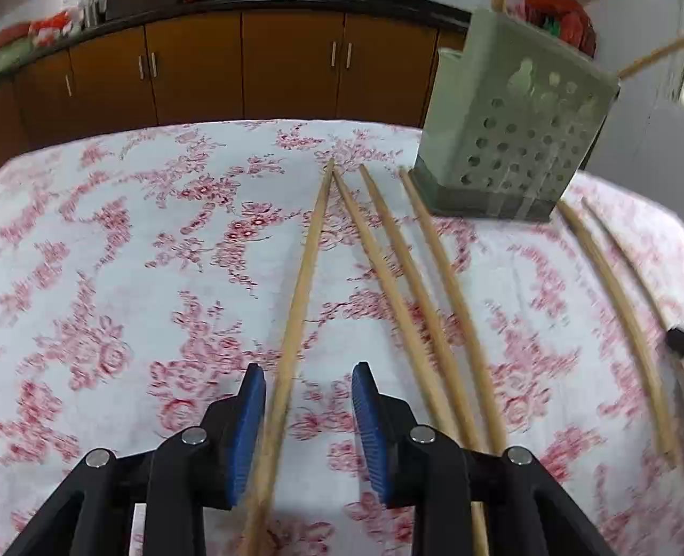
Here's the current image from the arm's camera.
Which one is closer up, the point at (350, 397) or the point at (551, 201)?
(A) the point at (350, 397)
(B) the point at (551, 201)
A
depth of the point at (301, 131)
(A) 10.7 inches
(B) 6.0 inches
A
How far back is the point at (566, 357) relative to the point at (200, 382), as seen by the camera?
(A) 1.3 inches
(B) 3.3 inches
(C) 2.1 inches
A
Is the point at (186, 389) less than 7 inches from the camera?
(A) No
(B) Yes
B
